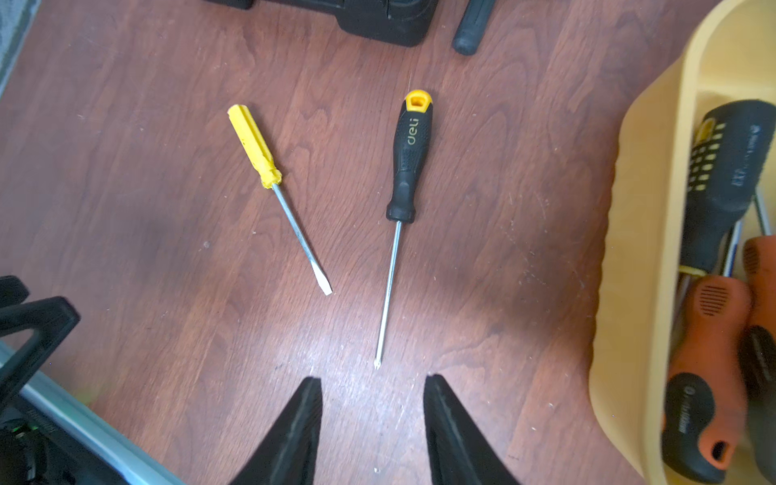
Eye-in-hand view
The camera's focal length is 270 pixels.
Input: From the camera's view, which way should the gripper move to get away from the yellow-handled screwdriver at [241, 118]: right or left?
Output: Right.
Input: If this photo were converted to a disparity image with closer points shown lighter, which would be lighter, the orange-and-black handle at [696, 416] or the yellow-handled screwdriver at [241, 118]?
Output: The orange-and-black handle.
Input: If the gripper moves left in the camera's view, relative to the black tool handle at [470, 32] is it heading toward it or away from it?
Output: Away from it.
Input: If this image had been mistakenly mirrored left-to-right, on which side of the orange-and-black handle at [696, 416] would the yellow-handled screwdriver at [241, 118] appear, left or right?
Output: Right.
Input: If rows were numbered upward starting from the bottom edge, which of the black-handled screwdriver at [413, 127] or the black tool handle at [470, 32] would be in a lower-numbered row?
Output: The black-handled screwdriver.
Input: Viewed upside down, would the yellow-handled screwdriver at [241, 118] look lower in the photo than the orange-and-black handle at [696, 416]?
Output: Yes.
